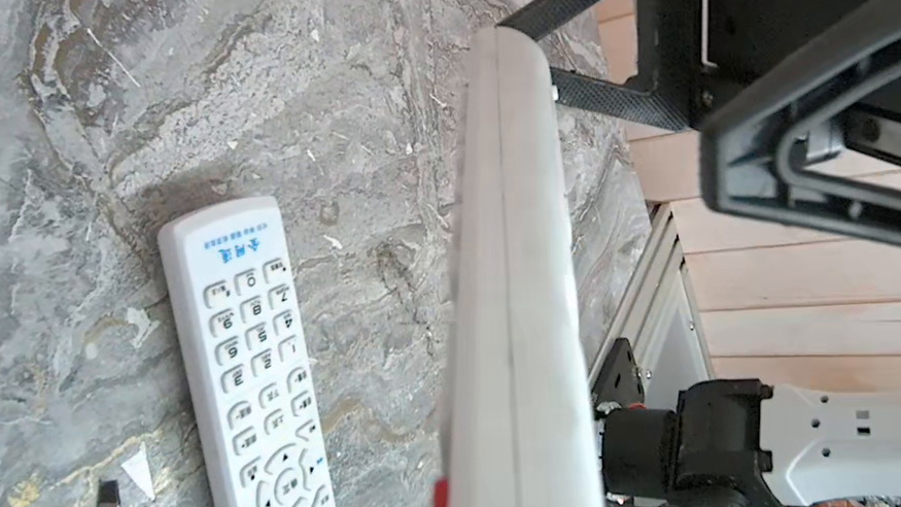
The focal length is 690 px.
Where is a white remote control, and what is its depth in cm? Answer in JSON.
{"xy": [228, 266], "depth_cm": 26.8}
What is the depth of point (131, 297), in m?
0.257
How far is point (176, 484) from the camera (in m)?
0.263
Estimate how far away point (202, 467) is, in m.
0.273
